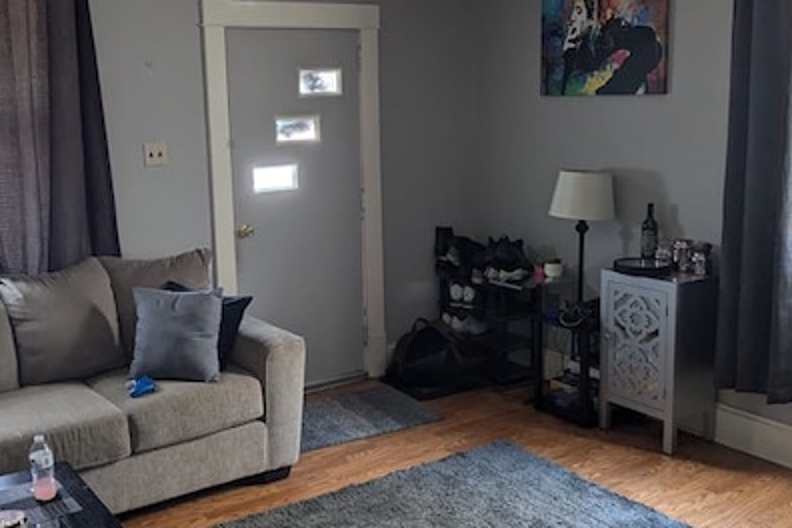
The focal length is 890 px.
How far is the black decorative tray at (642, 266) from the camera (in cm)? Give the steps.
Opposite edges: (612, 265), (672, 270)
Actual size ≈ 26.0 cm
Size in the image = √((672 − 612)² + (270 − 265)²) = 60 px
Distance from the camera = focal length × actual size ÷ size in the image = 890 × 26.0 ÷ 60 = 385.7 cm
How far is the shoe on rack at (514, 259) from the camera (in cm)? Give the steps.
Opposite edges: (518, 237), (517, 284)
Actual size ≈ 24.2 cm
Size in the image = √((518 − 517)² + (284 − 237)²) = 47 px
Distance from the camera = focal length × actual size ÷ size in the image = 890 × 24.2 ÷ 47 = 458.3 cm
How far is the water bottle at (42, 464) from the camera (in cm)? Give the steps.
Opposite edges: (40, 434), (46, 502)
Actual size ≈ 19.9 cm
Size in the image = √((46 − 40)² + (502 − 434)²) = 68 px
Distance from the camera = focal length × actual size ÷ size in the image = 890 × 19.9 ÷ 68 = 260.5 cm
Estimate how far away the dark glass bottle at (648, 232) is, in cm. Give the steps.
Opposite edges: (649, 202), (649, 261)
Actual size ≈ 26.4 cm
Size in the image = 261 − 202 = 59 px
Distance from the camera = focal length × actual size ÷ size in the image = 890 × 26.4 ÷ 59 = 398.2 cm
